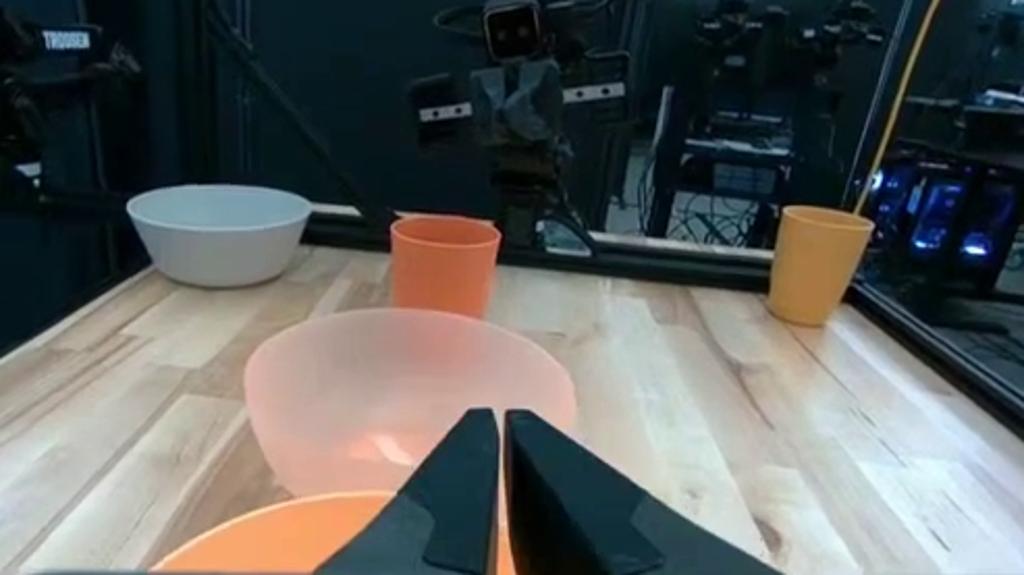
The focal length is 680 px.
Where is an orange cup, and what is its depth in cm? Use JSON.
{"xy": [445, 248], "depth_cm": 47.7}
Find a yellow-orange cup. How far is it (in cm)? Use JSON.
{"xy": [825, 233], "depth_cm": 60.9}
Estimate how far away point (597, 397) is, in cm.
48.7
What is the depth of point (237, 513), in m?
0.344
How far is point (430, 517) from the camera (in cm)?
6.8
